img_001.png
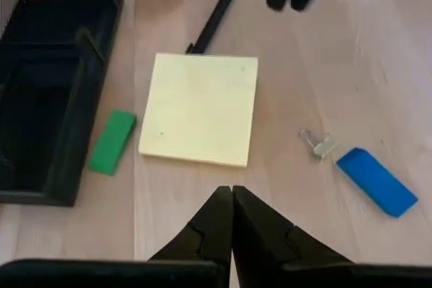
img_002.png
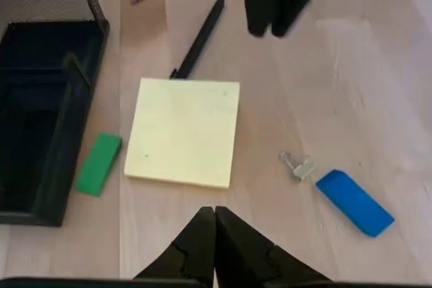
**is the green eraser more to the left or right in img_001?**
left

